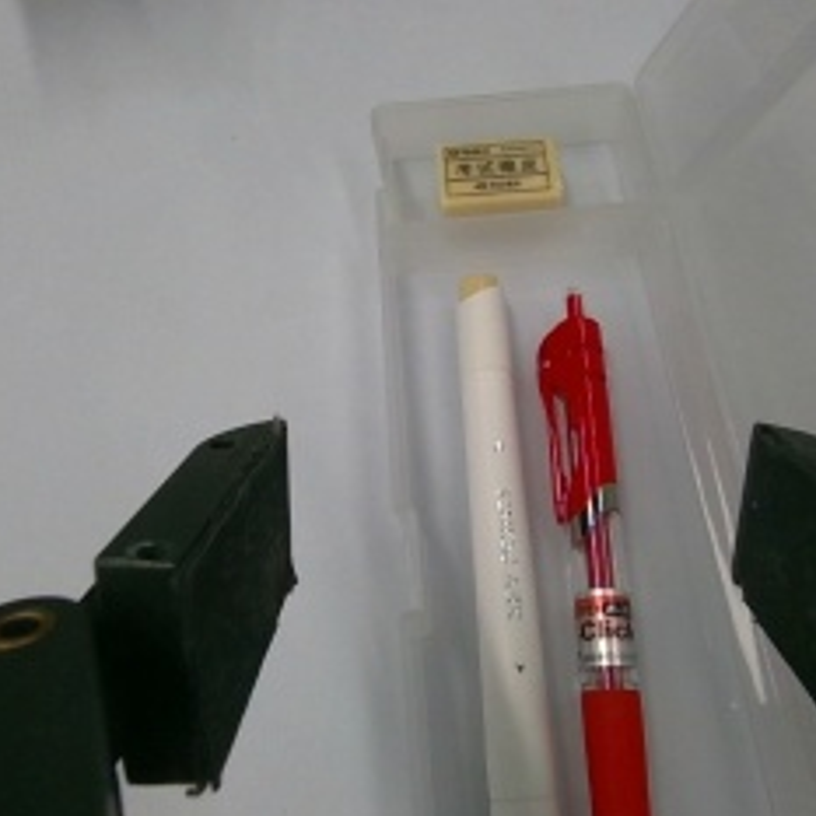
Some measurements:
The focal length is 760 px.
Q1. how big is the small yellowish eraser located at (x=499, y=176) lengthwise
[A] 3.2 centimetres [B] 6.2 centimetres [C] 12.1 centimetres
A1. [A]

